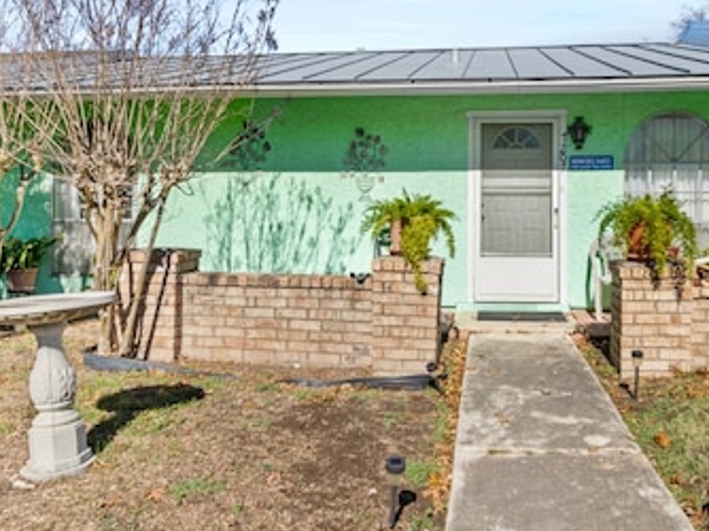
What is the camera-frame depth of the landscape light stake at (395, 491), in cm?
321.9
